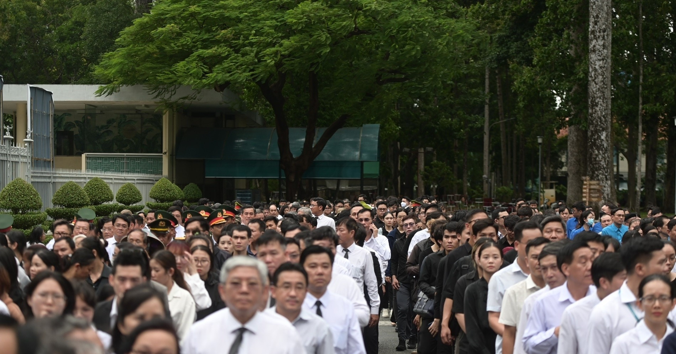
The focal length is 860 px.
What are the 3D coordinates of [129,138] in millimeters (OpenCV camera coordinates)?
(-8929, -1641, 36938)

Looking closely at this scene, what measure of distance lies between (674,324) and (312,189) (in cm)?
3587

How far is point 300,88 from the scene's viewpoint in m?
39.2

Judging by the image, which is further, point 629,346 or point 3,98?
point 3,98

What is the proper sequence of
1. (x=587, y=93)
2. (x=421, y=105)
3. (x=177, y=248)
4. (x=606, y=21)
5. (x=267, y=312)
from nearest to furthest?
(x=267, y=312), (x=177, y=248), (x=606, y=21), (x=587, y=93), (x=421, y=105)

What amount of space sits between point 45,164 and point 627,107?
2122 centimetres

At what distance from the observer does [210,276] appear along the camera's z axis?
25.6 ft

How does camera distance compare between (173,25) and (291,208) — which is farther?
(173,25)

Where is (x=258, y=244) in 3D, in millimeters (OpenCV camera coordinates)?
(-619, 528, 6746)

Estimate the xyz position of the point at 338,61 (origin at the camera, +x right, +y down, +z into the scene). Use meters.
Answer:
(0.01, -4.53, 33.75)

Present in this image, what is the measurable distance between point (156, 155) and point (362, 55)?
33.2 feet

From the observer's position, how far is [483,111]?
58.8 metres

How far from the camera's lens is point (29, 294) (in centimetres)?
542

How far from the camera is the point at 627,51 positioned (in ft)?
111

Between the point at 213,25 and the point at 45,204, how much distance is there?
11.7 metres

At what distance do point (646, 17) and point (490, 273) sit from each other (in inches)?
1195

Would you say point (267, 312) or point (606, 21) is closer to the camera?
point (267, 312)

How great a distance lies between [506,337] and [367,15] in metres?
25.1

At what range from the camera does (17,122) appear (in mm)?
35000

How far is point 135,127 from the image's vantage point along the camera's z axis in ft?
122

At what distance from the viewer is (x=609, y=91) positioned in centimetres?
2736

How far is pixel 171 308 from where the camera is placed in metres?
6.11

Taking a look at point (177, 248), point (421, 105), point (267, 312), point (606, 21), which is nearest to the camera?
point (267, 312)
